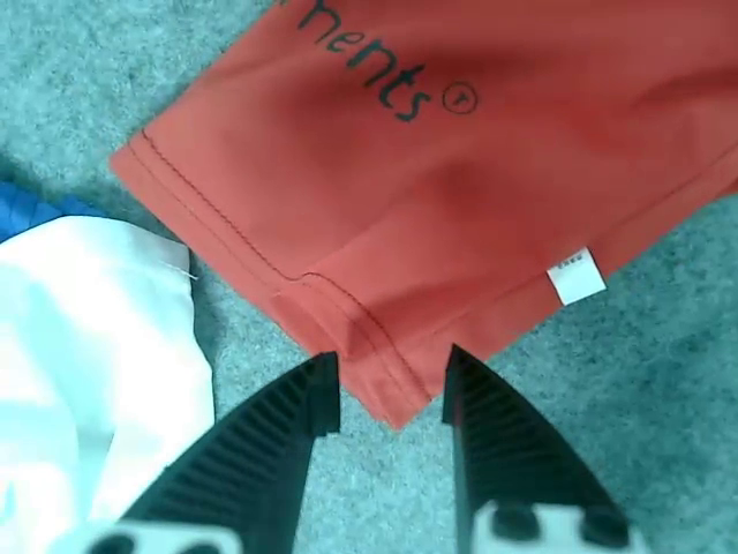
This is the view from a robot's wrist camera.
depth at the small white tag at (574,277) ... 187 millimetres
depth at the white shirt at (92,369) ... 191 millimetres
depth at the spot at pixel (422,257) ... 185 millimetres
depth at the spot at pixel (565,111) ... 172 millimetres
